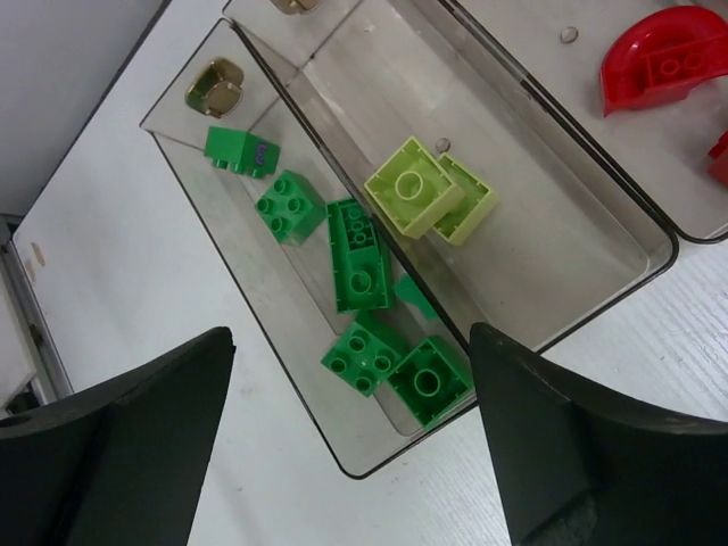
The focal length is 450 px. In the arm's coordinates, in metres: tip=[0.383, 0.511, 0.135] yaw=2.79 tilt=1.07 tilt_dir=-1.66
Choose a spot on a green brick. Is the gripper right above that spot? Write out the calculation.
Green brick: at (291, 209)
Where the gripper would land: (428, 334)
Offset right in the image ≈ -0.076 m
Offset up in the image ≈ 0.072 m
Image right, in the arm's axes = (cos(yaw), sin(yaw)) = (cos(2.79), sin(2.79)) = (-0.939, 0.344)
Image up, in the arm's axes = (-sin(yaw), cos(yaw)) = (-0.344, -0.939)
Move = offset right × image right + offset up × image up = -0.076 × (-0.939, 0.344) + 0.072 × (-0.344, -0.939) = (0.047, -0.094) m
Target = tip + move = (0.383, 0.511) + (0.047, -0.094) = (0.430, 0.417) m
Distance to move = √(0.047² + (-0.094)²) = 0.105 m
Lined up (within 0.02 m)? 0.105 ≥ 0.02, so no
